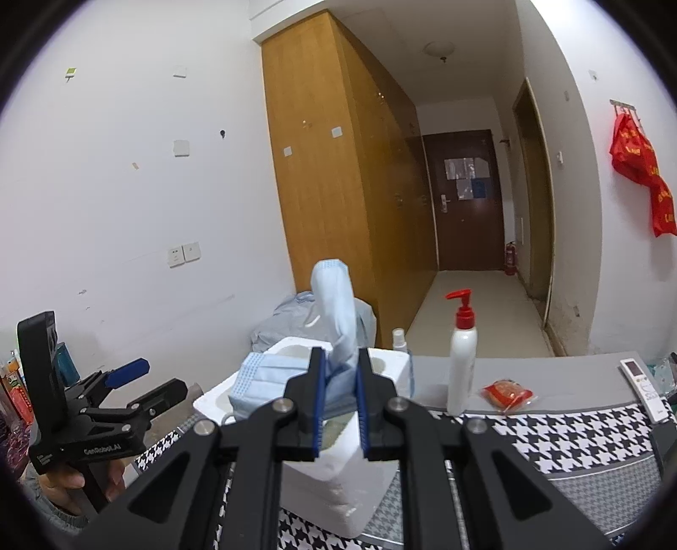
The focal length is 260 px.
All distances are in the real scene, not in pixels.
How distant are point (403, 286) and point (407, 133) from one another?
69.22 inches

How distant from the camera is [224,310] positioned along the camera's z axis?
126.7cm

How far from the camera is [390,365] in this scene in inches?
10.20

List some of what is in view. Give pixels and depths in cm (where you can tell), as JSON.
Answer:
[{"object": "remote", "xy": [643, 387]}, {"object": "red packet", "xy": [507, 394], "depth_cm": 32.5}, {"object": "foam box", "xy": [322, 474], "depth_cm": 14.3}, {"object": "small spray bottle", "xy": [400, 341], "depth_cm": 39.6}]

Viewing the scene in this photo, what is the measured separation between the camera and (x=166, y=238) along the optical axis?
967 millimetres

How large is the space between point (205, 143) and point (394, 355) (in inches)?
54.71

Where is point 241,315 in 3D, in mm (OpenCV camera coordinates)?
(-543, 152, 1372)

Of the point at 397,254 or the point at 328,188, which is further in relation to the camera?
the point at 397,254

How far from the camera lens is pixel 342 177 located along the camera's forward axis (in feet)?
4.487

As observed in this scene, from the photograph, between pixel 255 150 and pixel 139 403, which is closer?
pixel 139 403

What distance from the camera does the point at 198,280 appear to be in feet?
3.708

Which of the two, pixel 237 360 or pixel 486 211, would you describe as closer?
pixel 237 360

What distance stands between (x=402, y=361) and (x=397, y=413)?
199 mm

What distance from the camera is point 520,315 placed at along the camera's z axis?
6.468 feet

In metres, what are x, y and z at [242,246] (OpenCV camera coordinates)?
(-0.539, -0.235, 1.367)

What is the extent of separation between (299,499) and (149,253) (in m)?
1.116

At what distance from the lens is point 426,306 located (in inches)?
103.41

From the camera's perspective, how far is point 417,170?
2.716 metres
